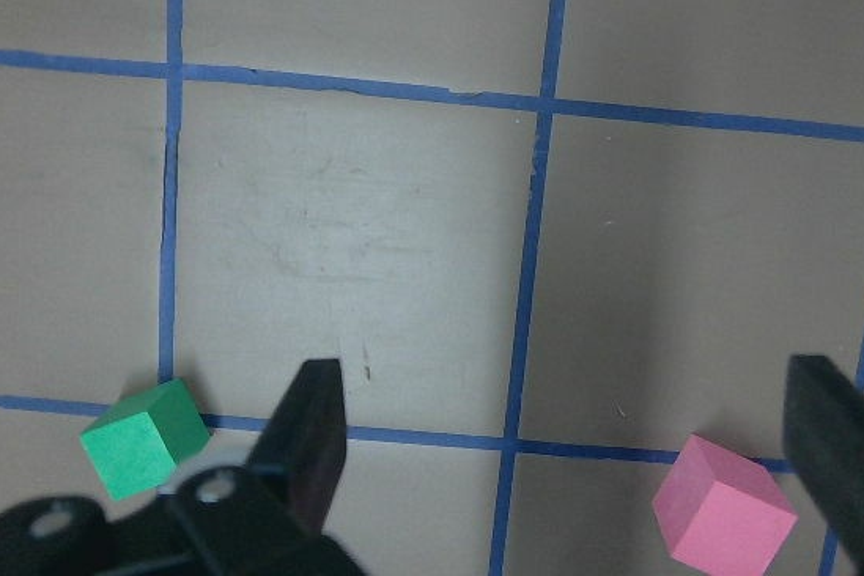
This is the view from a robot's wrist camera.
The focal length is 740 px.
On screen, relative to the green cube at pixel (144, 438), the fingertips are higher.
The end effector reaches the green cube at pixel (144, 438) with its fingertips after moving 242 mm left, 168 mm down and 258 mm forward.
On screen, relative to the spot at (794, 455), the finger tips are higher.
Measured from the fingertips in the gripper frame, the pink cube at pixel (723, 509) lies 116 mm right, 217 mm down and 266 mm forward.
